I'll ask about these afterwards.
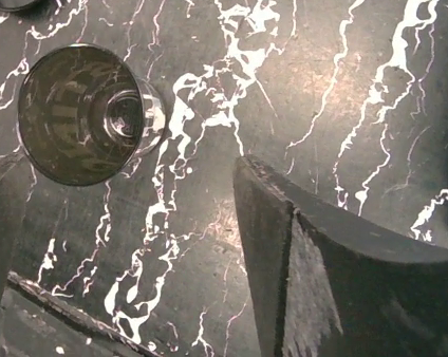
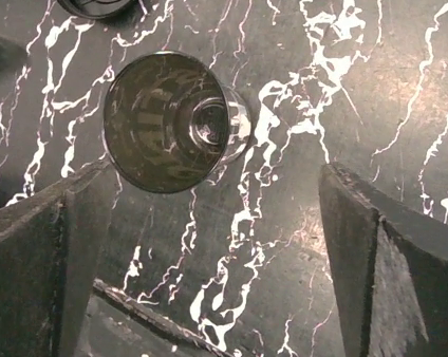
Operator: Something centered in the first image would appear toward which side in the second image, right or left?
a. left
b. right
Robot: b.
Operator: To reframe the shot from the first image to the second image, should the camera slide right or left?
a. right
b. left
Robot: b.
